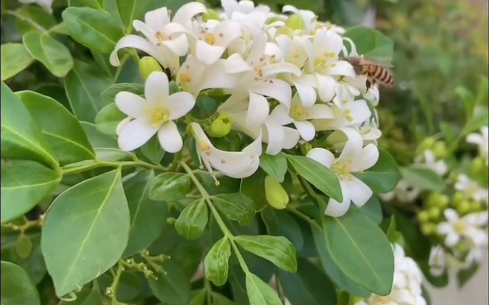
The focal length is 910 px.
How wide does the green leaf at (85,232) measure?
1.8 cm
How big is the green leaf at (85,232) along its longest side?
2.9 cm
how far away is the green leaf at (85,232) from the camera in this shot
19.6 cm
Compute the depth of the white flower at (162,35) in camera coordinates.
20.7 cm
Measure longest side of the white flower at (162,35).
2.5 cm
